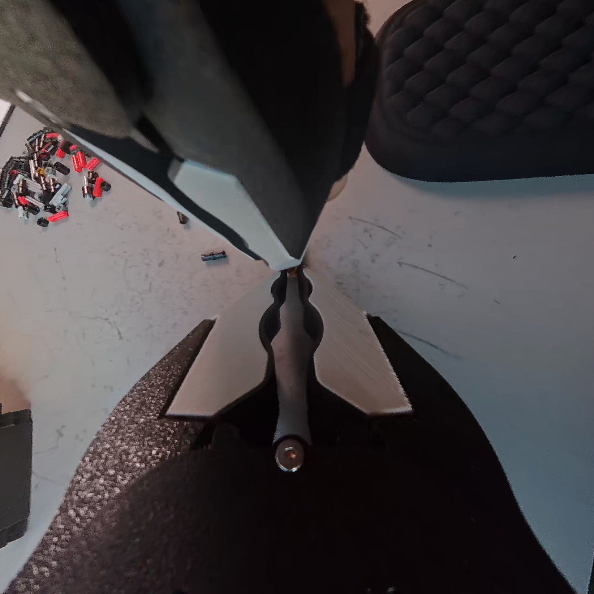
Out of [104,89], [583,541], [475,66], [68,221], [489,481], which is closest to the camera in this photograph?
[104,89]

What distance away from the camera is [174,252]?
0.18 m

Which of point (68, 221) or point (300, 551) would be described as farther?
point (68, 221)

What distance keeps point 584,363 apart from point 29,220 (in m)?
0.39

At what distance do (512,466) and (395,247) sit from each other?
0.12 m

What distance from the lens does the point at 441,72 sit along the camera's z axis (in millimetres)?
140

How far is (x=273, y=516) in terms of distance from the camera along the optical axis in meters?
0.04

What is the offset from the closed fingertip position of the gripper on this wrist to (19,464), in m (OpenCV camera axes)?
(-0.177, 0.122, 0.007)

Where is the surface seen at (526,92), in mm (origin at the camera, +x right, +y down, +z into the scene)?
(117, -104, 127)

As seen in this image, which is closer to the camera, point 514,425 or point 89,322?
point 514,425

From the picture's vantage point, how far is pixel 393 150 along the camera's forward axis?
145 millimetres

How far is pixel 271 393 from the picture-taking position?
7.0cm

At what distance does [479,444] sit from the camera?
2.29 inches

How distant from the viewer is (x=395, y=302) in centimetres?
13.9

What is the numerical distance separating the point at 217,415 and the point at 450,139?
6.61 inches

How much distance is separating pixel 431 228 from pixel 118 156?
146mm

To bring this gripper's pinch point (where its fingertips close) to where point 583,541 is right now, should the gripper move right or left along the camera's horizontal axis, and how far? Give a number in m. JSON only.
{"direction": "right", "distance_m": 0.118}

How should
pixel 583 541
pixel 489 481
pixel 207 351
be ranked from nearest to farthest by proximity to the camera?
pixel 489 481
pixel 207 351
pixel 583 541

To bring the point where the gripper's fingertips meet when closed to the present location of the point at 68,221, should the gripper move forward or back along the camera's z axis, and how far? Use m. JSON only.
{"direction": "forward", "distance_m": 0.053}

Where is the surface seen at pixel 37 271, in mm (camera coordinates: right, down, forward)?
(-209, -21, 201)

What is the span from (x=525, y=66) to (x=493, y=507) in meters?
0.20

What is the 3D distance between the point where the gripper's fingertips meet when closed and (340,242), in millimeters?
33

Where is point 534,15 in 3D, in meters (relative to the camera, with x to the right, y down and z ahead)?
(0.128, -0.152, 0.135)

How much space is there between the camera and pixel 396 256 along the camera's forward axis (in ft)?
0.47

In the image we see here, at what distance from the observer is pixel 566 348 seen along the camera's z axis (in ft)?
0.39

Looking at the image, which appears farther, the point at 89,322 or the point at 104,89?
the point at 89,322

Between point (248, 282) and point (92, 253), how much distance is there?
13.3 centimetres
